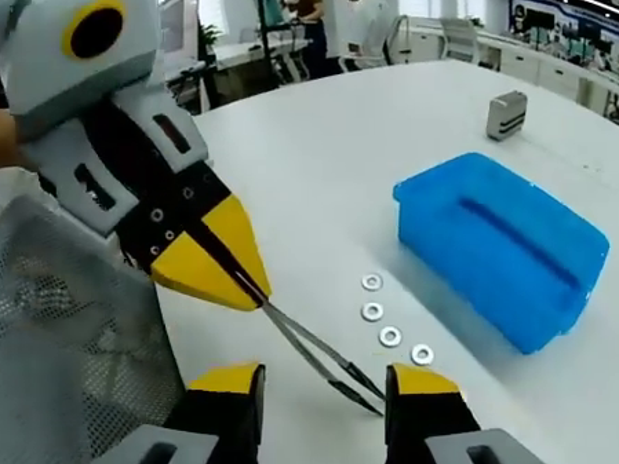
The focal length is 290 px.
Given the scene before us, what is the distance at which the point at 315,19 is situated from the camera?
1.831 metres

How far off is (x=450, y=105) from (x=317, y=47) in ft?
6.375

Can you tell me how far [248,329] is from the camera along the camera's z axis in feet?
0.666

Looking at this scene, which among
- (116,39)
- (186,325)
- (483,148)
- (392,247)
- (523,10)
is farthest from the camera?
(523,10)

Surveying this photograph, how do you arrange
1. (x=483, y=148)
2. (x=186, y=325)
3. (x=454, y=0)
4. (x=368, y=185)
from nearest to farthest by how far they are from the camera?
(x=186, y=325)
(x=368, y=185)
(x=483, y=148)
(x=454, y=0)

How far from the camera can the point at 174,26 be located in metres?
0.607

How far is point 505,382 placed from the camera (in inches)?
5.60

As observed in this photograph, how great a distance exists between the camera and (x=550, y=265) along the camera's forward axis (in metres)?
0.196

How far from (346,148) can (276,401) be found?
12.92 inches

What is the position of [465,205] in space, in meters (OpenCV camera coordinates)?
(0.160, -0.026, 0.269)

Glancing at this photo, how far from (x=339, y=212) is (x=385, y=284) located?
0.097 meters

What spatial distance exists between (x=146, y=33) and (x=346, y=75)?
0.764 meters

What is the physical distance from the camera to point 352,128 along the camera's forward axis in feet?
1.447

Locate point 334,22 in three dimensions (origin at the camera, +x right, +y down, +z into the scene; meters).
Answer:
(0.308, -2.855, 3.221)

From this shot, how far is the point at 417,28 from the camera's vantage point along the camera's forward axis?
2.483 meters

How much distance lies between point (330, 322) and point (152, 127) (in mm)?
166

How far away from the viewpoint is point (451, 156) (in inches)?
13.82

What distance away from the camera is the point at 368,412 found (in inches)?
5.88

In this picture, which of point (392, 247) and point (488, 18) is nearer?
point (392, 247)

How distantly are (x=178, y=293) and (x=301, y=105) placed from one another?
458mm

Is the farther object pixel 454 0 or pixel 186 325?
pixel 454 0

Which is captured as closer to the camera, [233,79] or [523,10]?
[233,79]

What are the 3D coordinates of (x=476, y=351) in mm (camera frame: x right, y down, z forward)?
(113, 84, 164)
